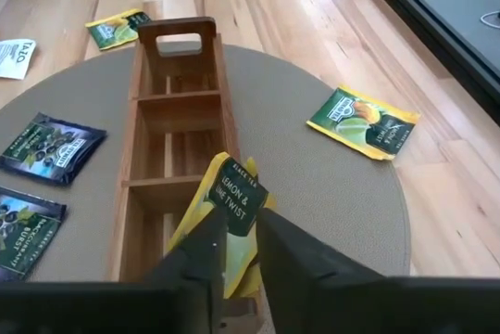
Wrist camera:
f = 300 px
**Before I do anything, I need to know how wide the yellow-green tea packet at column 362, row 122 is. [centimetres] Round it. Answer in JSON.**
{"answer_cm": 7}

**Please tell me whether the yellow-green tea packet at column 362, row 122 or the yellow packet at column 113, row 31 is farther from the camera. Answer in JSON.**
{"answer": "yellow packet"}

